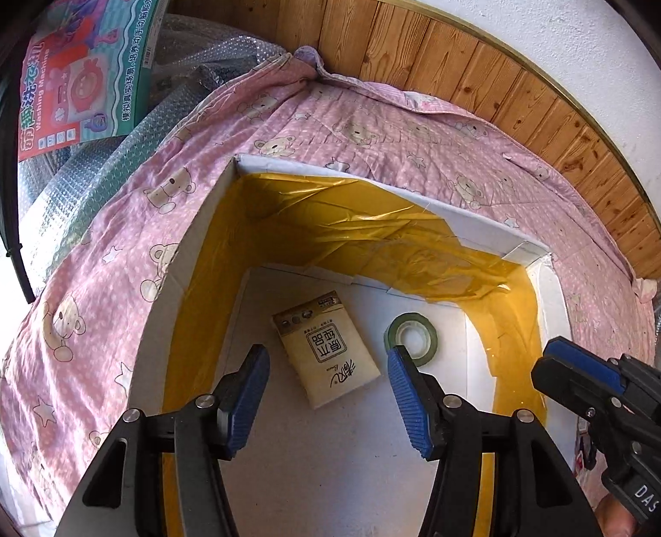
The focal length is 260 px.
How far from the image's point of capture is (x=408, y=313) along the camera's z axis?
0.744ft

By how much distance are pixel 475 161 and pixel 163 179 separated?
470 mm

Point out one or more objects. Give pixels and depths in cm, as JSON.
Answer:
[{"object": "white box", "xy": [191, 266], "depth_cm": 11.0}, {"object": "pink quilt", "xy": [371, 133], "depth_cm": 34.2}]

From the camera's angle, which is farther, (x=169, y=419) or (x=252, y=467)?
(x=252, y=467)

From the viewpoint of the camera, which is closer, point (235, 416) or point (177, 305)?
point (235, 416)

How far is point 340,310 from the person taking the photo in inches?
7.79

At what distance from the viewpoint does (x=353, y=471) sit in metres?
0.16

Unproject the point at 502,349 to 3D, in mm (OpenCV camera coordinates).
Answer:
(147, 67, 180)

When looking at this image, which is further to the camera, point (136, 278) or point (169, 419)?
point (136, 278)

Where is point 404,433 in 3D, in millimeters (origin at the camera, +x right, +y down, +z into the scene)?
(62, 136, 182)

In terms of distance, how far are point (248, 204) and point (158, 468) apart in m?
0.14

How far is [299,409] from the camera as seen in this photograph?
177 mm

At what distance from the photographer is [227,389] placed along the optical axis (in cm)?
8.2

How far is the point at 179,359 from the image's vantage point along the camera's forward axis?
107 mm

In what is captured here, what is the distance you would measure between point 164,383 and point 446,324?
235 mm

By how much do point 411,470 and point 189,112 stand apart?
51.2 centimetres

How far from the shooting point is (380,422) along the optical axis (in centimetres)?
18.4

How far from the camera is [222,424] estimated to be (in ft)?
0.22
